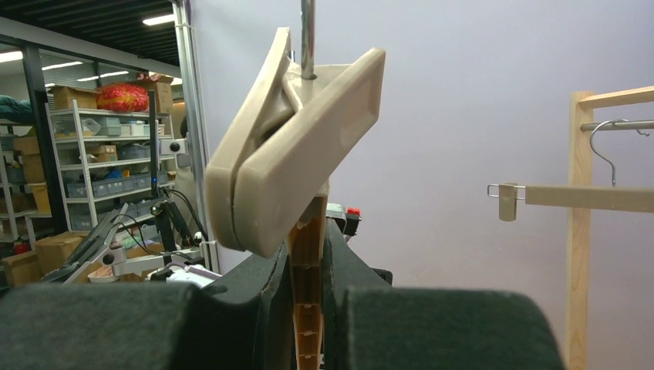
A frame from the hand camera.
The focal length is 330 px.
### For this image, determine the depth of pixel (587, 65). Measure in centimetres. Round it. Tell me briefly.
Approximately 59 centimeters.

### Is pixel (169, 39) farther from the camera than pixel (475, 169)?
yep

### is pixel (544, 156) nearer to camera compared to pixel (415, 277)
yep

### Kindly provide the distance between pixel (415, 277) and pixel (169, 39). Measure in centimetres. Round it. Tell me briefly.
Somewhere around 460 centimeters.

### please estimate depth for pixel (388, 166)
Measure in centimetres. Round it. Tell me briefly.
Somewhere near 71 centimeters.

